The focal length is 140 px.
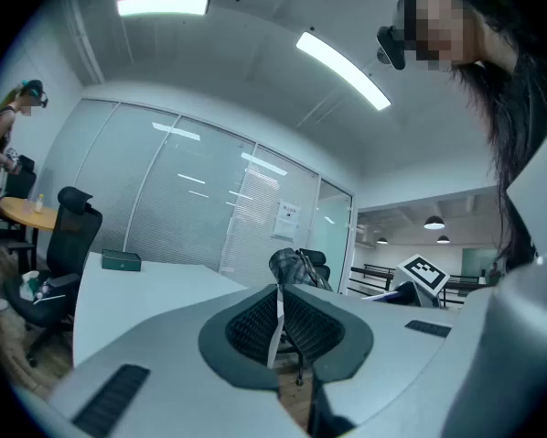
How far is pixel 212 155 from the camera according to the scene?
1444mm

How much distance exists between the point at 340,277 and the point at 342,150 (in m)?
2.432

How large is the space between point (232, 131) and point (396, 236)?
19.199 ft

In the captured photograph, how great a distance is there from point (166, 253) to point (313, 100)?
9.834 feet

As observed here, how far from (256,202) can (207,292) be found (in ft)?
3.673

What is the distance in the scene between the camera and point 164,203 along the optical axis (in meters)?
1.208

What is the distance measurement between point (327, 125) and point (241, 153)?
192.3 cm

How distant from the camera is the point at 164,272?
0.760 m

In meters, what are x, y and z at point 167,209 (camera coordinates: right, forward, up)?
(-1.079, 1.223, 0.096)

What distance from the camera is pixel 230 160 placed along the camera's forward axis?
153.2cm

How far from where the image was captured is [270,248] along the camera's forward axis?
5.453ft

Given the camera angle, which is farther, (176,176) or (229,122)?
(229,122)

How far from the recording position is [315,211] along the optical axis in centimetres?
199.0

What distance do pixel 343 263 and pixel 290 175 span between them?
1.774 meters

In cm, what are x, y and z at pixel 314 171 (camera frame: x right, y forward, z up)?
(63.3, 204.0, 73.9)

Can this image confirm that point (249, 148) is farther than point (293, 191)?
No

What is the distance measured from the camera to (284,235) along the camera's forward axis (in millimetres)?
1751

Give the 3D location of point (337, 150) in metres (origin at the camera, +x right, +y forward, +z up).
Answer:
(1.218, 2.352, 1.320)

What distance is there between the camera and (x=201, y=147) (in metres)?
1.393

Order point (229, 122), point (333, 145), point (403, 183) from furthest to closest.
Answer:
1. point (333, 145)
2. point (403, 183)
3. point (229, 122)

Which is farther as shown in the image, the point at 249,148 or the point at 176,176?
the point at 249,148

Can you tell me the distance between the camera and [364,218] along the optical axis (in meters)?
4.092

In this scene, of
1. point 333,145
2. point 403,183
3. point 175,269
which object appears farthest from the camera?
point 333,145
